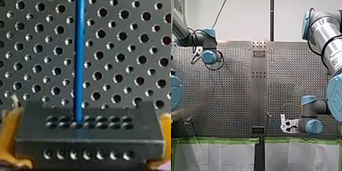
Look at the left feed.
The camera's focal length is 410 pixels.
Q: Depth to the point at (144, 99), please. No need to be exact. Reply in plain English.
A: The depth is 15 in.
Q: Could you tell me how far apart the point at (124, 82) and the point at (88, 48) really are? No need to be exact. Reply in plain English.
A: Around 2 in, point to point.
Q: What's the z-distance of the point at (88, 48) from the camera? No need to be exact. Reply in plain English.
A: Somewhere near 15 in.
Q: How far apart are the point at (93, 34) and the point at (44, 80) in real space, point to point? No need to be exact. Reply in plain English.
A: ~3 in
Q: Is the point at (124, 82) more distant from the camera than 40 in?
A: no
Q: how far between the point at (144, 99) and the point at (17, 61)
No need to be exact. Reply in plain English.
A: About 5 in apart.
